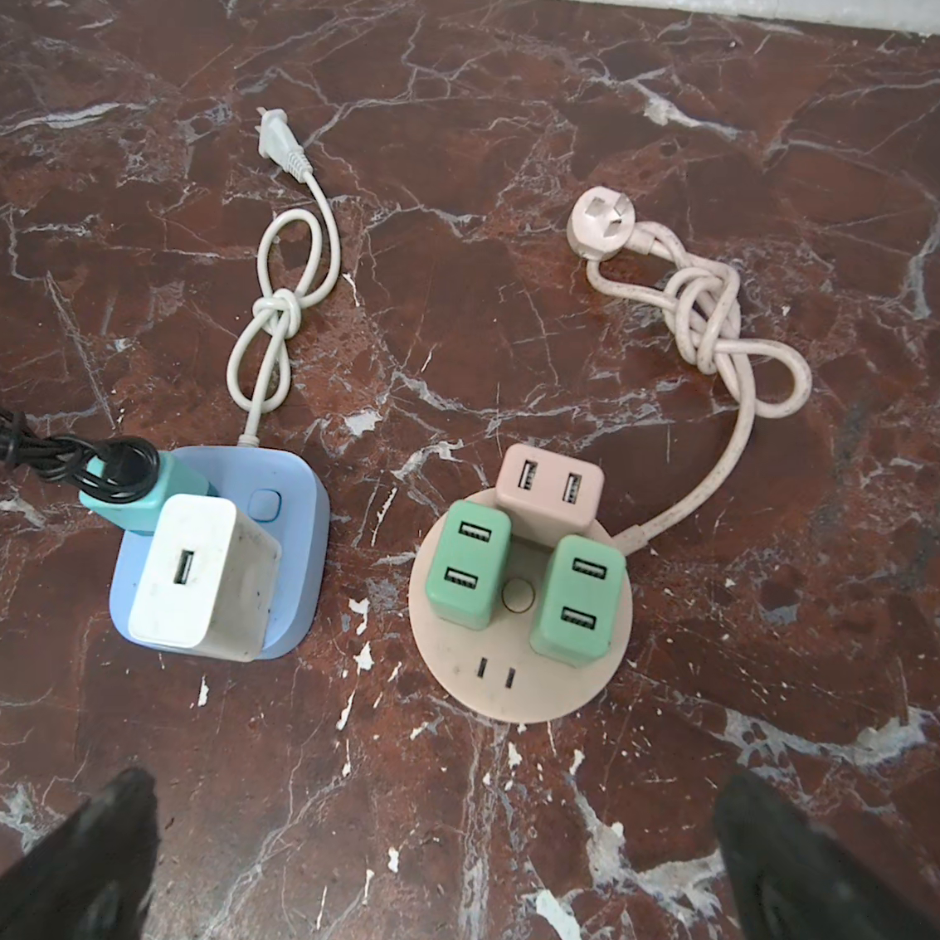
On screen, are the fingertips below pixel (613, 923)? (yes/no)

No.

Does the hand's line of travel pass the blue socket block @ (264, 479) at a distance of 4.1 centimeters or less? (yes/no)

no

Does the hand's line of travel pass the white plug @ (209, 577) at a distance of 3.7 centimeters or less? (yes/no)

no

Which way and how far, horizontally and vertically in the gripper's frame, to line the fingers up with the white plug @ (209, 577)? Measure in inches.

It's 3.2 inches left and 1.7 inches down in the gripper's frame.

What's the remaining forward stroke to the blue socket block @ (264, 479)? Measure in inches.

About 7.7 inches along the axis.

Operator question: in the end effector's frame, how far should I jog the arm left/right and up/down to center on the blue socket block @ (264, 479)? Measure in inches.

You'd move 3.2 inches left and 1.7 inches down.

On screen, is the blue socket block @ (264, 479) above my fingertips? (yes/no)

Yes.

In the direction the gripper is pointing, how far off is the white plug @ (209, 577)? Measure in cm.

About 11.6 centimeters, forward only.

